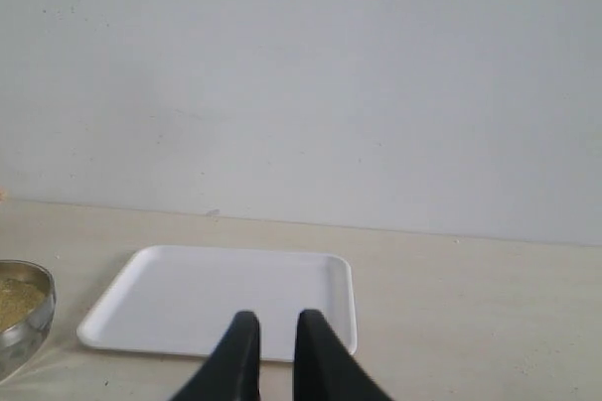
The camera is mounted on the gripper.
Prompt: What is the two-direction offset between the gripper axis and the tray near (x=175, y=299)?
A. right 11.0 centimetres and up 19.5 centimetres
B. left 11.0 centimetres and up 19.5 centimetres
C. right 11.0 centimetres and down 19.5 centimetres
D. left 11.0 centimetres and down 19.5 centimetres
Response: D

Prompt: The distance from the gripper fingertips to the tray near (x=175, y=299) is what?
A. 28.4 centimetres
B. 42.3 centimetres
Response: B

